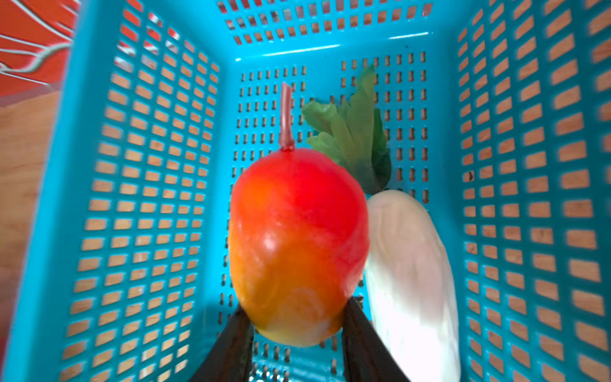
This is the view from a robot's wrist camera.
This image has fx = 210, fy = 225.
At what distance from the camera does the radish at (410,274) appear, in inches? Approx. 4.5 inches
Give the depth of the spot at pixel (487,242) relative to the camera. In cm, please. Approx. 12.4 centimetres
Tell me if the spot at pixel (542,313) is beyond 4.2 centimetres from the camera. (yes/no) Yes
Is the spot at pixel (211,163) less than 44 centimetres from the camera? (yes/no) Yes
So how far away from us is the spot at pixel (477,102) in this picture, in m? Approx. 0.137 metres
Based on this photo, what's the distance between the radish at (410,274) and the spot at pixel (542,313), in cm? Approx. 5.3 centimetres
